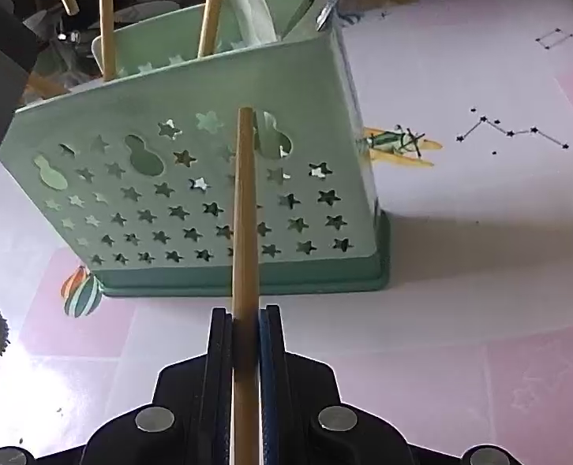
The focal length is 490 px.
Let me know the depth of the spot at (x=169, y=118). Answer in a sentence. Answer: It's 0.184 m away.
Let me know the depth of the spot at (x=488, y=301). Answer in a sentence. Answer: It's 0.222 m away.
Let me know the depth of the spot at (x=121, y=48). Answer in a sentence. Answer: It's 0.230 m away.
